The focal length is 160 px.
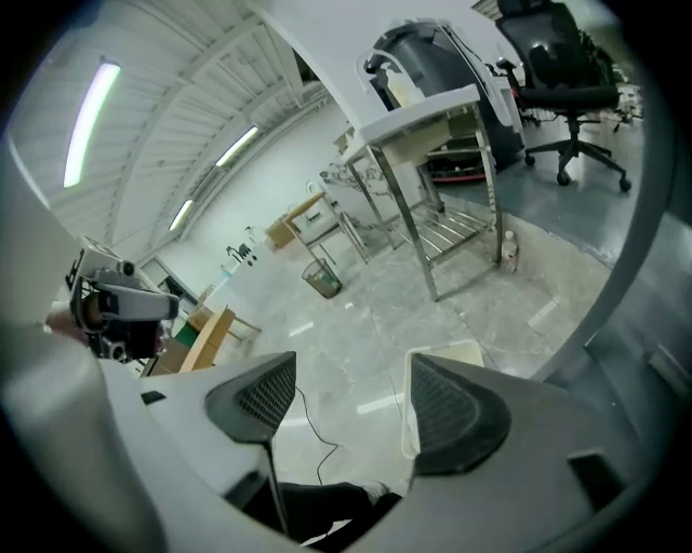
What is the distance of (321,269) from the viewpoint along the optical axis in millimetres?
1255

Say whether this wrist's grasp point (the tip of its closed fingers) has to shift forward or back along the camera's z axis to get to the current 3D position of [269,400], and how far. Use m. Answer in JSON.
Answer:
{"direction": "back", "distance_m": 0.044}

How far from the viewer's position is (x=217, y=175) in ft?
10.739

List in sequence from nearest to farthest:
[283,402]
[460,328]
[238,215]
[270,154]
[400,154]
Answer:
[283,402]
[400,154]
[460,328]
[270,154]
[238,215]

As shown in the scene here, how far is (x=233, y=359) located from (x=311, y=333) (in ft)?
4.130

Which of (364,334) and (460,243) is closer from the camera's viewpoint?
(460,243)

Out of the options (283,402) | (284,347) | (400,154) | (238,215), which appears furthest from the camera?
(238,215)

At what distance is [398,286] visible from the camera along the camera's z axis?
101.7 cm

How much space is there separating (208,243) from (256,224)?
6.575 ft

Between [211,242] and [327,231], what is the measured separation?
5.583m

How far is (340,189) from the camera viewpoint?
4.361ft

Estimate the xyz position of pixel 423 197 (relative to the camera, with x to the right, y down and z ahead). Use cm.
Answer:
(61.5, -64.0, 119.2)

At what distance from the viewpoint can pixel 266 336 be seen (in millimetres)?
1489

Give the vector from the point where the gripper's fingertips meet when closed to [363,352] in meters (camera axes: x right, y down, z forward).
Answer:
(0.091, 0.359, 0.709)

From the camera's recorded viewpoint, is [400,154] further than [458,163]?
No

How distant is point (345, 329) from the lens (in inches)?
39.60

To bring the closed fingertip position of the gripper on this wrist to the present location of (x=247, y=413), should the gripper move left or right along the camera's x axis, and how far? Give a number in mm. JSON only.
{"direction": "left", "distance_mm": 34}

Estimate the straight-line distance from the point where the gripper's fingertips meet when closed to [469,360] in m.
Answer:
0.634

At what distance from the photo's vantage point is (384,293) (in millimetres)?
1048

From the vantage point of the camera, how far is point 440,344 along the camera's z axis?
0.629 m

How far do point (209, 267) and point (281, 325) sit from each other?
5.546 meters

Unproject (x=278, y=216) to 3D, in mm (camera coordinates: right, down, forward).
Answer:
(-2118, -1789, 4588)

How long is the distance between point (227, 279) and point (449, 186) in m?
2.619

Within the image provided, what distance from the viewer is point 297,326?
51.78 inches

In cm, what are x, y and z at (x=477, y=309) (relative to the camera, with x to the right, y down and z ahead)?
(59.2, 15.7, 62.6)

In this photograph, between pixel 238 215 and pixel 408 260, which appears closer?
pixel 408 260

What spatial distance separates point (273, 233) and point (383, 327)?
4331mm
